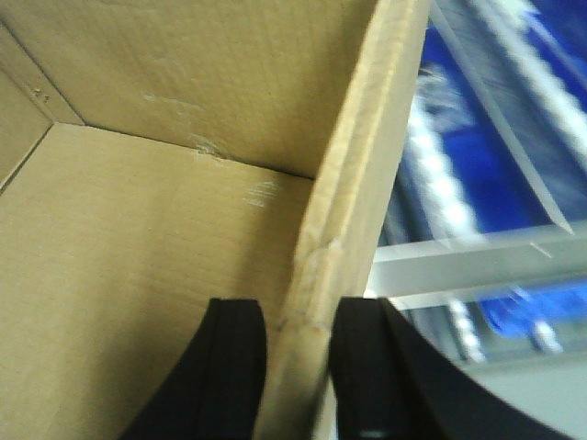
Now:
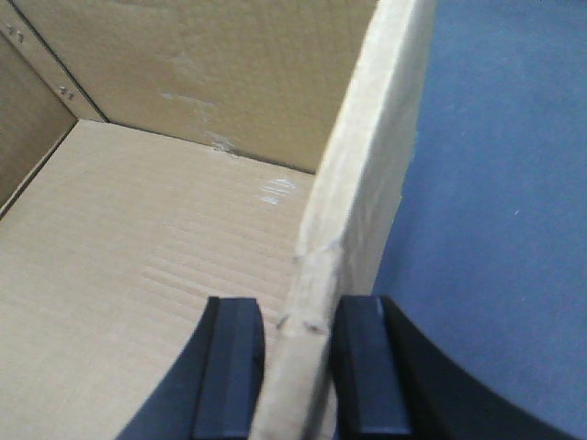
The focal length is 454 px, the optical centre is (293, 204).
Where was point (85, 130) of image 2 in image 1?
[62, 134]
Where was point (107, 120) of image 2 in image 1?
[84, 123]
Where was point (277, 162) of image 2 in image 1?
[267, 165]
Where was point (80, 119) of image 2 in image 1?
[55, 122]
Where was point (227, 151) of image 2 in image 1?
[212, 153]
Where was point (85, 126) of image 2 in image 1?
[62, 129]
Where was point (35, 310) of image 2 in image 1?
[17, 325]
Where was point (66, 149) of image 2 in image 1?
[44, 153]
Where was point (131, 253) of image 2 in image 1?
[118, 263]
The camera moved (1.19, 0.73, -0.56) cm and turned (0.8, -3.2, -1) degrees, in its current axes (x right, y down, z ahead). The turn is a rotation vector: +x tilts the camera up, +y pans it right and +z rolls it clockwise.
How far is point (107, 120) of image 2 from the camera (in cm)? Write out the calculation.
Match in image 1: (84, 123)
Lens distortion: small
With the camera's turn undone = (84, 123) rotated by (-0.8, 3.2, 1) degrees = (116, 128)
Parallax in x = 116 - 107 = 9 px, too small to triangulate
Depth by eye: about 40.4 cm
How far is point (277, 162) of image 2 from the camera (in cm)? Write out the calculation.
Match in image 1: (267, 165)
Lens distortion: small
With the camera's turn undone = (267, 165) rotated by (-0.8, 3.2, 1) degrees = (293, 171)
Parallax in x = 293 - 277 = 16 px
Pixels from centre = 293 - 293 = 0 px
Depth = (focal length * move right - pixels from centre * move ahead) / parallax = (454 * 1.19 - 0 * (-0.56)) / 16 = (540.26 - 0) / 16 = 540.26 / 16 = 33.8 cm
